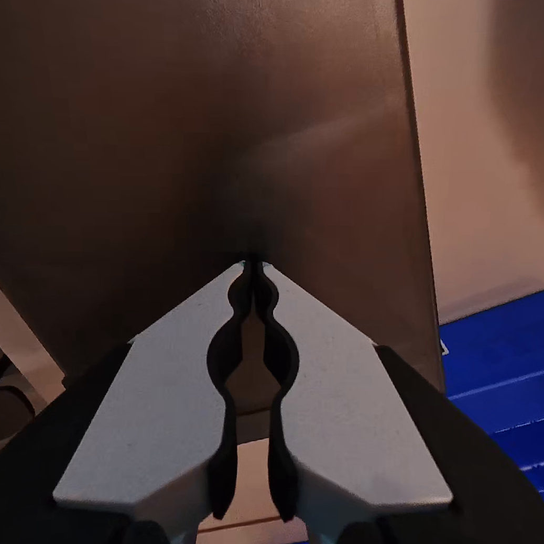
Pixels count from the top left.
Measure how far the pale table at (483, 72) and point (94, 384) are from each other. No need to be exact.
14 in

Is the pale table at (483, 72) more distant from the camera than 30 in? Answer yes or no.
No

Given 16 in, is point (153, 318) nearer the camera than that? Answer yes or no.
Yes

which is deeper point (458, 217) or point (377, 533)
Point (458, 217)

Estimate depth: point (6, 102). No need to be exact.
5 in

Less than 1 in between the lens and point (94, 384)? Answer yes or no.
No

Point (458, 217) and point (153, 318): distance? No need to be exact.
12 in

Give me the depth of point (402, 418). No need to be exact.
3 in

